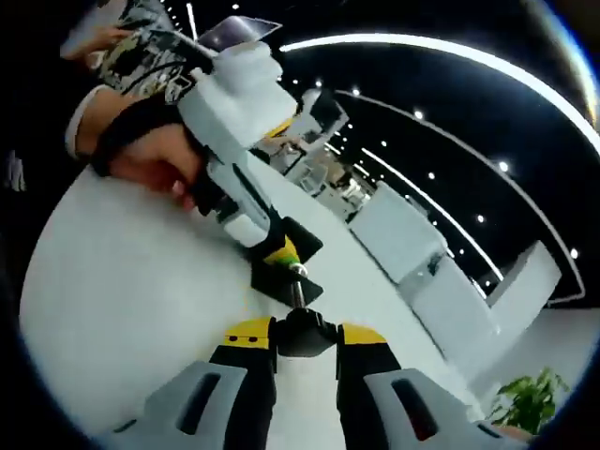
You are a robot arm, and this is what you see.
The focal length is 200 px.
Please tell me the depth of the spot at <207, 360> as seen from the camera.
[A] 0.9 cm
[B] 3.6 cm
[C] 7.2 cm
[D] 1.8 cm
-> C
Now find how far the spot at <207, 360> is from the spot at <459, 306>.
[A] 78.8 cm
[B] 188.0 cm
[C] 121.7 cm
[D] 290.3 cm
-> A
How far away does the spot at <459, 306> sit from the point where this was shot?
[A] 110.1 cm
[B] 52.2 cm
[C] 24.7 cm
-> B
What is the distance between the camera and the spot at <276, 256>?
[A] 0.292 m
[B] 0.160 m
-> B
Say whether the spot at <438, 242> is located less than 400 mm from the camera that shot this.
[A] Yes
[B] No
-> B
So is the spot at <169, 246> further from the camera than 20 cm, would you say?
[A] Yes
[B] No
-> B
